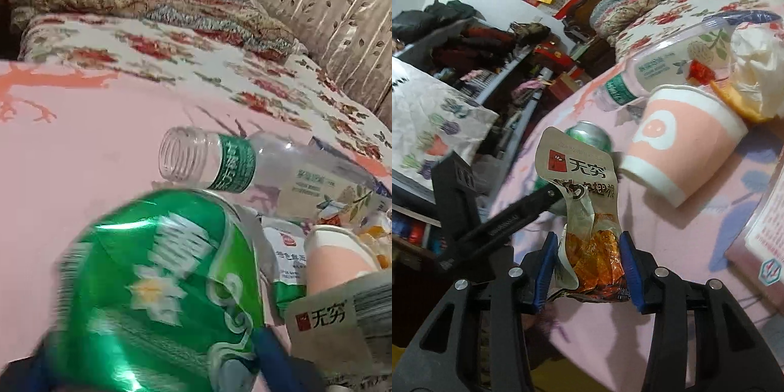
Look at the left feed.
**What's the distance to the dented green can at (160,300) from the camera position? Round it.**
8 cm

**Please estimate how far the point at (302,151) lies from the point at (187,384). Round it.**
20 cm

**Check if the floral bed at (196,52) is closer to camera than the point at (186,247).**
No

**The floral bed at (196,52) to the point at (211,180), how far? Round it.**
92 cm

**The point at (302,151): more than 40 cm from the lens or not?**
No

